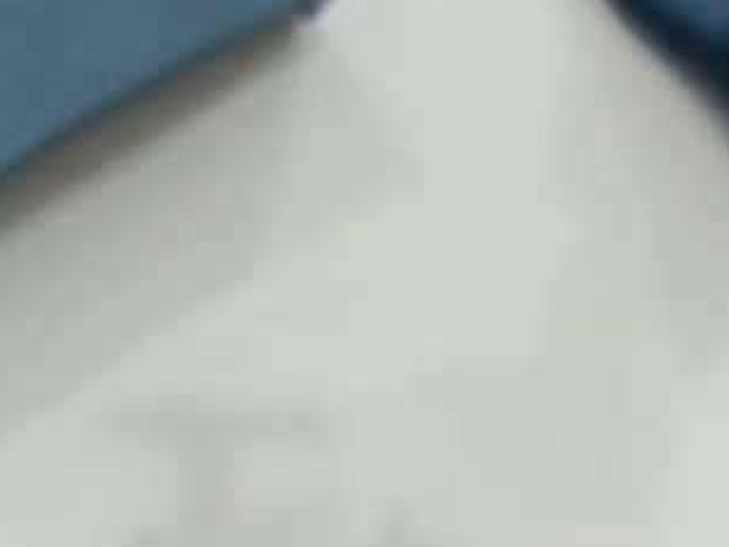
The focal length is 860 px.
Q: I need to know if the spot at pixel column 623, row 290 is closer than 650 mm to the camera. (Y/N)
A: Y
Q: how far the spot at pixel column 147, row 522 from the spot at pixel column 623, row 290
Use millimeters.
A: approx. 216 mm
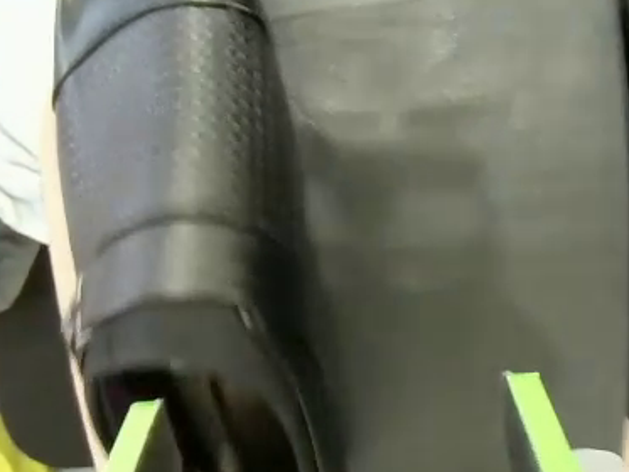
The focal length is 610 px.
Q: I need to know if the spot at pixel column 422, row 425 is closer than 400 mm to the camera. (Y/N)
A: Y
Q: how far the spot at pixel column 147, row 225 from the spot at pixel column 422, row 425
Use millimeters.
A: approx. 149 mm
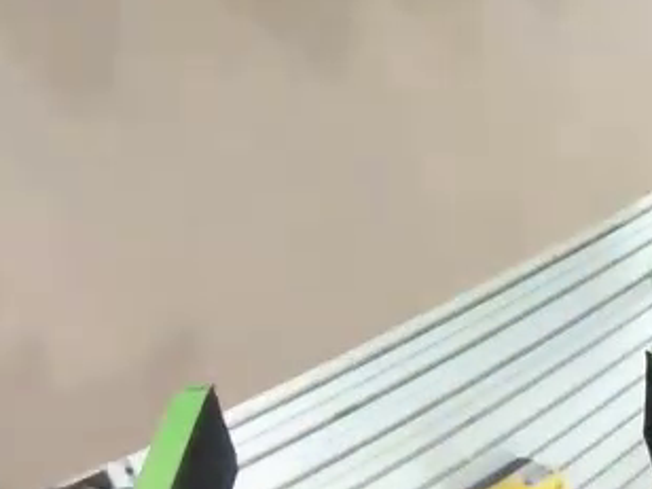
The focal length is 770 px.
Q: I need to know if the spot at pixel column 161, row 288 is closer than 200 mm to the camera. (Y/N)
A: N
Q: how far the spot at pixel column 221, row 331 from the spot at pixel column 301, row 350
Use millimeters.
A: approx. 49 mm
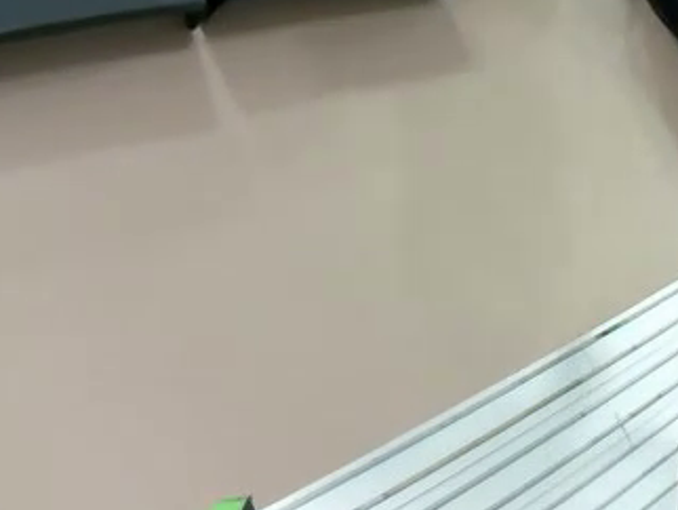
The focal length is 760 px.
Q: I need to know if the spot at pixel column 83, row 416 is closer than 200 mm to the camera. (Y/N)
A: N
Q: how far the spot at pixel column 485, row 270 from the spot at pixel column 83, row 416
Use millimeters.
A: approx. 312 mm
